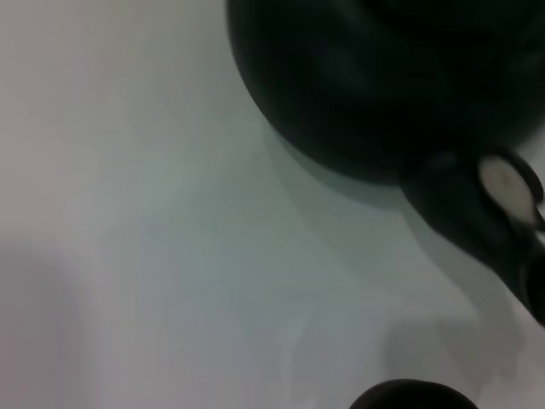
How far back from the lens is point x=210, y=67? (Unit: centimetres) No need to be exact.
Answer: about 23 centimetres
Please report the distance between the lens and point x=228, y=289. (Unit: centimetres) No need to be exact.
Answer: about 22 centimetres
Give me the range from the camera to point x=274, y=211. (Unit: centimetres) No need to be exact.
Answer: about 23 centimetres
How far is point x=221, y=46 from me, looking through this camera? (Unit: centimetres) No need to be exact.
Answer: about 24 centimetres
Please determine how far apart point x=274, y=211 and point x=210, y=67 are. (Unit: centimetres) No need to be exact.
Answer: about 7 centimetres
how far away is point x=242, y=344 from the camera in this shot
(Unit: centimetres) No need to be exact.
Answer: about 21 centimetres
